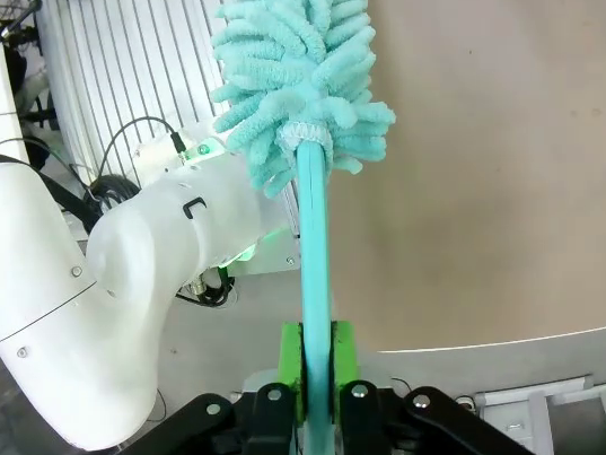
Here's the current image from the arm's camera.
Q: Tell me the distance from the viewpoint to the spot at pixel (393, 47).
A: 12.9 inches
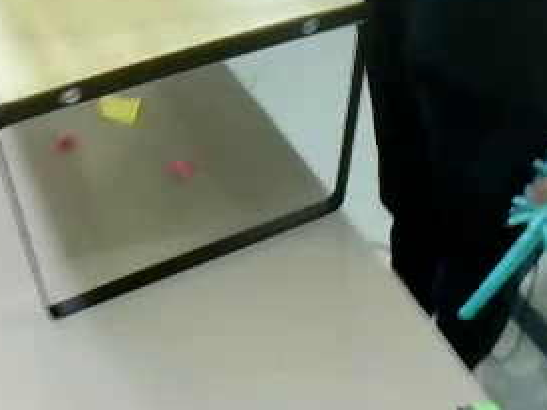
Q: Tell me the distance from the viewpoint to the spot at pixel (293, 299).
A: 17.2 inches
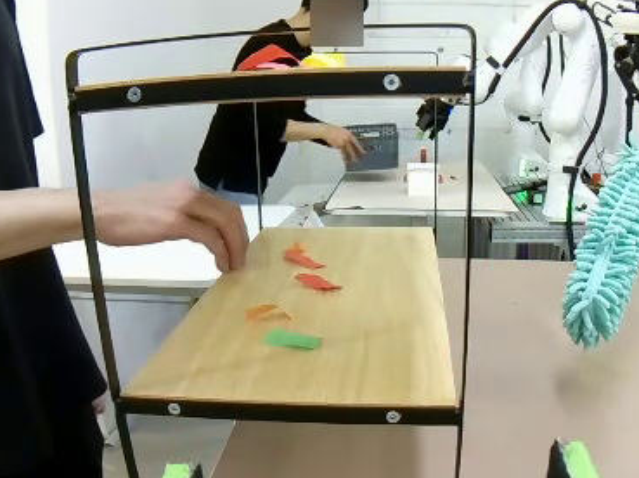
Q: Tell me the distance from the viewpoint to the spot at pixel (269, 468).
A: 21.2 inches
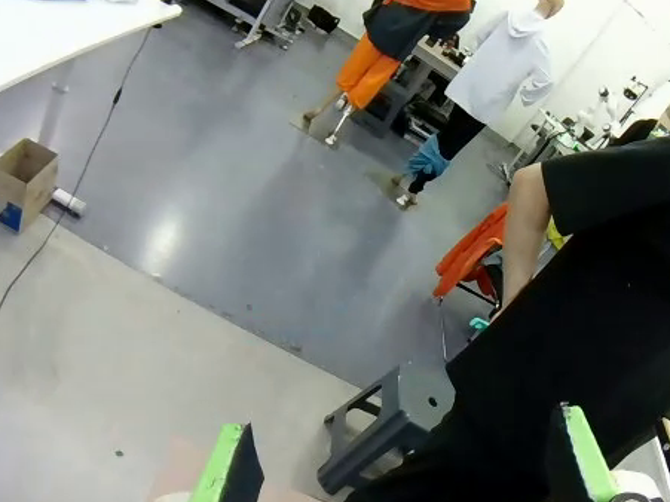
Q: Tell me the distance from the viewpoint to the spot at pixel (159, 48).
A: 134.4 inches
